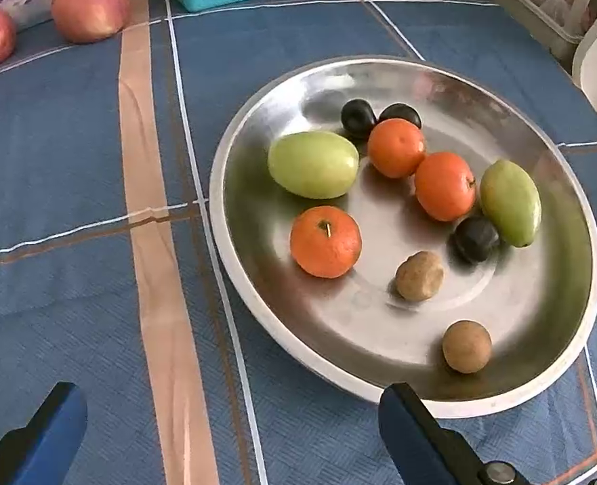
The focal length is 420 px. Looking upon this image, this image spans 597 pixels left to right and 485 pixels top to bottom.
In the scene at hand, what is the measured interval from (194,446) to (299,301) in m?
0.090

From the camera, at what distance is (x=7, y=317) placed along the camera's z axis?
0.198m

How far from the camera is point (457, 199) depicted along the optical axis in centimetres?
22.3

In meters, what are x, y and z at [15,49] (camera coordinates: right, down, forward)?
(-0.291, -0.218, 0.337)

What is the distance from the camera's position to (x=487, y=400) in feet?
0.535

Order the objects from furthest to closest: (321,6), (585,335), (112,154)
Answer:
(321,6)
(112,154)
(585,335)

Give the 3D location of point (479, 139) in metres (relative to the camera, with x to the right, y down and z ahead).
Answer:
(0.133, -0.075, 0.277)

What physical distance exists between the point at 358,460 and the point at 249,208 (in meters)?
0.142

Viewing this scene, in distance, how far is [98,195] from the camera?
243mm

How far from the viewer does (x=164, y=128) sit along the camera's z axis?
0.269m

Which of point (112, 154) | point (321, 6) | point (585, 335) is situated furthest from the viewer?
point (321, 6)

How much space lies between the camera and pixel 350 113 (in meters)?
0.263

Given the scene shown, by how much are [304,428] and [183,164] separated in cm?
17.3

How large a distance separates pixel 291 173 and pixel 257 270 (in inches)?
2.34

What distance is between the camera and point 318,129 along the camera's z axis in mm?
273

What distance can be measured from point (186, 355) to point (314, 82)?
0.189 m

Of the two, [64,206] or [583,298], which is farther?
[64,206]

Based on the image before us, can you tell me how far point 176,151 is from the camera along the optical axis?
261 mm

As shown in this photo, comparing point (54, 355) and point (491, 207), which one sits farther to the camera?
point (491, 207)

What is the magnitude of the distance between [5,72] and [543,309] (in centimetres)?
48.5

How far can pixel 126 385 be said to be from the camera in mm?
188

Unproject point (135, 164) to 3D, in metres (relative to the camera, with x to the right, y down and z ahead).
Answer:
(-0.104, -0.053, 0.255)

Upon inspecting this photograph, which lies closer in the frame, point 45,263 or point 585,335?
point 585,335
